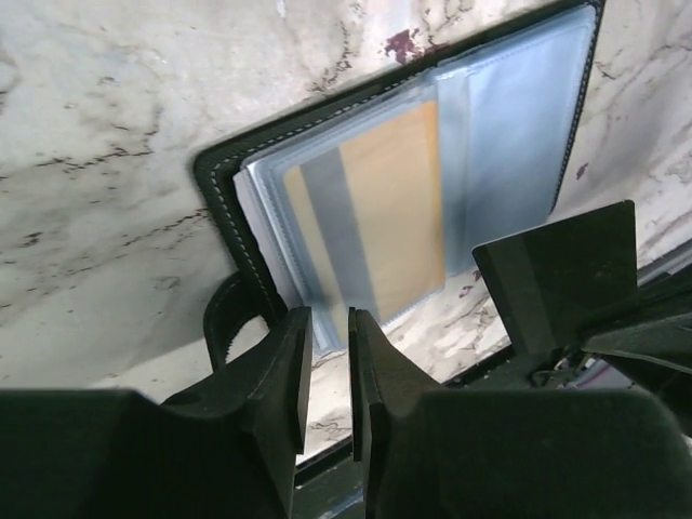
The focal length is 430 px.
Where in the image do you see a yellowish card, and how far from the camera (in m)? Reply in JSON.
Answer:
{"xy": [395, 205], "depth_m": 0.145}

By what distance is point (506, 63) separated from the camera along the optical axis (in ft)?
0.447

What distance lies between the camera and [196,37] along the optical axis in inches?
3.69

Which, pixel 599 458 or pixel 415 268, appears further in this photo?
pixel 415 268

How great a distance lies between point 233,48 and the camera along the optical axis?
9.9cm

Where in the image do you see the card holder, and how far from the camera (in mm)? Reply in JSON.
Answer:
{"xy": [508, 119], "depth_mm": 152}

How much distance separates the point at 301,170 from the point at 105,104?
0.160 ft

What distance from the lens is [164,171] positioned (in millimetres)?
106

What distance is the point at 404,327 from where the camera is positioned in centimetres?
21.5

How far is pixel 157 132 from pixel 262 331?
0.268 feet

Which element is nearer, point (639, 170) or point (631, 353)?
point (631, 353)

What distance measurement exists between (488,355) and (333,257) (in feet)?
0.657

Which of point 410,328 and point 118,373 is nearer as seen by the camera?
point 118,373

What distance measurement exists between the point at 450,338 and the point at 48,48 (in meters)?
0.225

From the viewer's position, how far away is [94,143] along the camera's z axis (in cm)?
9.4

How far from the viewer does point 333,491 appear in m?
0.286

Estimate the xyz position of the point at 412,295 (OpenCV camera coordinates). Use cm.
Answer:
(2.7, 1.3, 18.2)

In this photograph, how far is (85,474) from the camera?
3.2 centimetres

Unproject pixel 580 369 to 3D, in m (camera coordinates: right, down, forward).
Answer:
(0.245, 0.111, 0.448)
